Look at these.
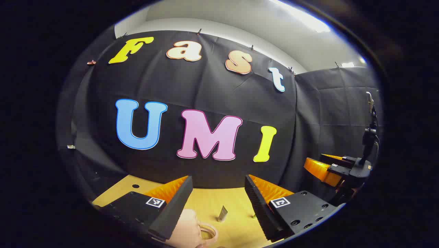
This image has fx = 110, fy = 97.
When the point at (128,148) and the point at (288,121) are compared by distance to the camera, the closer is the point at (128,148).
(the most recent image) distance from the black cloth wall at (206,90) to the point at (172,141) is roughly 39 cm
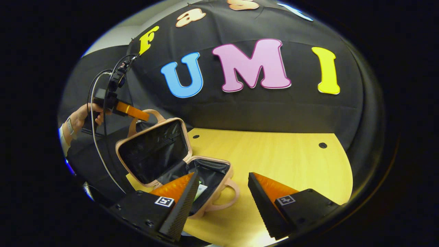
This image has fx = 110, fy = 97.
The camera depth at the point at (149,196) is 6 cm.
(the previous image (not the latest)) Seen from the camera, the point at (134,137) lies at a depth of 51 cm.
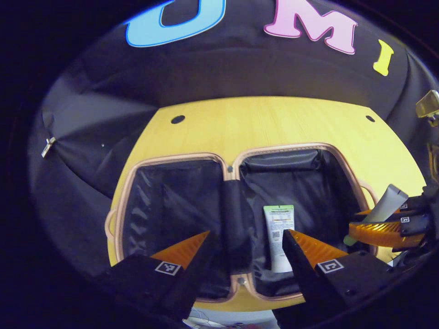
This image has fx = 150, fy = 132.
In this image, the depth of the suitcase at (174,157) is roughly 31 cm.
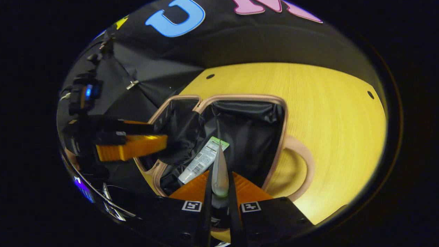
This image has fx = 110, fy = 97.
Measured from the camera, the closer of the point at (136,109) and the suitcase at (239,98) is the suitcase at (239,98).
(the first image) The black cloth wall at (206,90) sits 62 cm from the camera.
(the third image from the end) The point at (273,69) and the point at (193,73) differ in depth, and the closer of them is the point at (273,69).
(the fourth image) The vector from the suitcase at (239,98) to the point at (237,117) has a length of 6 cm.
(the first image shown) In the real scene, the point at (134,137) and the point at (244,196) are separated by 85 cm, point to point.
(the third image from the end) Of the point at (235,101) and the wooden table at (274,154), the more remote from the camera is the point at (235,101).
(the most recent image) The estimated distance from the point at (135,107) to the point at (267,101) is 92 cm.
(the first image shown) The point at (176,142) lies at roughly 59 cm from the camera.
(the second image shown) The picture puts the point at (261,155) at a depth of 51 cm.
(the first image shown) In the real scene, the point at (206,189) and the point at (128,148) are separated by 63 cm, point to point.
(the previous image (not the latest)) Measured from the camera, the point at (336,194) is 22 cm away.
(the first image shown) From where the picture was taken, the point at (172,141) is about 58 cm away.
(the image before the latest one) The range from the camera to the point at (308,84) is 39 cm.
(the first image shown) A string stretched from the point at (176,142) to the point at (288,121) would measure 89 cm.
